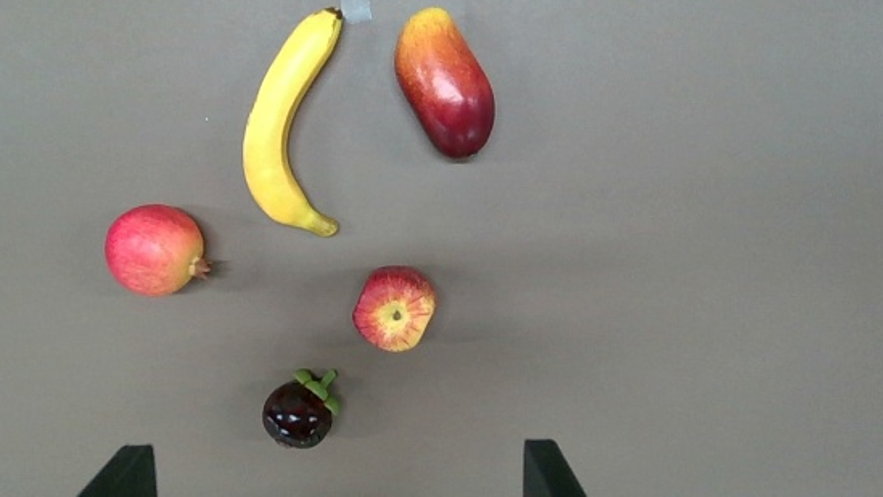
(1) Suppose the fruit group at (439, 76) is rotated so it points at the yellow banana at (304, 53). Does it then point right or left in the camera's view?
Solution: left
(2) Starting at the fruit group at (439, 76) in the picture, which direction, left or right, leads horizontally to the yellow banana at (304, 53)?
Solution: left
